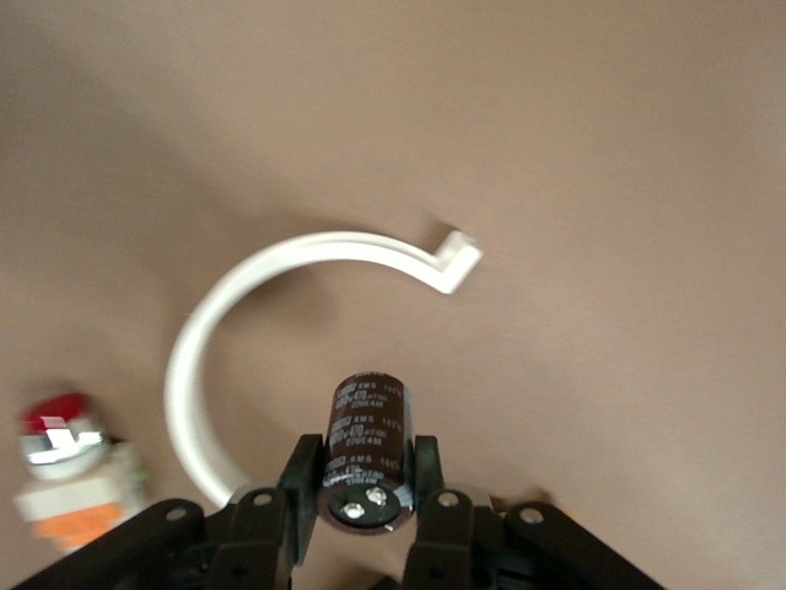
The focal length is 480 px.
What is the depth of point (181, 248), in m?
0.216
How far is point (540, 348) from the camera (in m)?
0.263
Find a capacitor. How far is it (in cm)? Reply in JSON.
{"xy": [364, 497], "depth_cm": 13.3}
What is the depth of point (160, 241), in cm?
21.4
